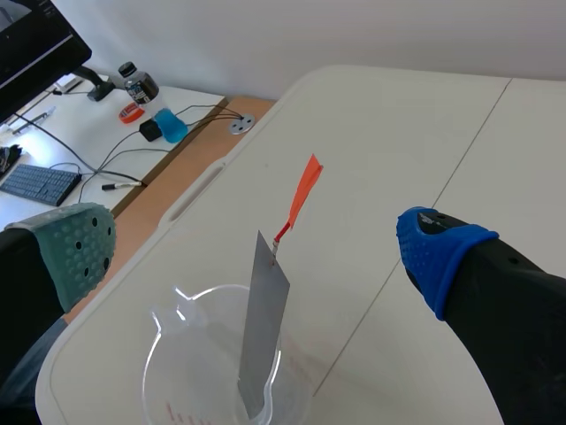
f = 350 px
Q1. Is point x=316, y=396 nearer to the camera than point x=373, y=220, or the other way round?
[a] point x=316, y=396
[b] point x=373, y=220
A1. [a]

Q2. distance from camera to point x=463, y=28?
[a] 0.76 m
[b] 0.48 m
A2. [b]

Q3. Ranking point x=424, y=59 and point x=57, y=103 by distance from the camera, which comes out farther?
[a] point x=57, y=103
[b] point x=424, y=59
A3. [a]

Q4. For the log: distance between point x=424, y=59 and point x=57, y=103?
[a] 1.64 m
[b] 2.66 m
A4. [a]

Q5. Length of the straight line joining point x=316, y=396 and point x=187, y=43?
[a] 0.98 m
[b] 0.68 m
[c] 2.07 m
[d] 1.43 m
A5. [a]

Q6. camera to point x=187, y=43 distance pls
[a] 0.96 m
[b] 0.47 m
A6. [a]

Q7. What's the distance from my viewpoint to point x=299, y=290?
[a] 0.18 m
[b] 0.31 m
A7. [b]

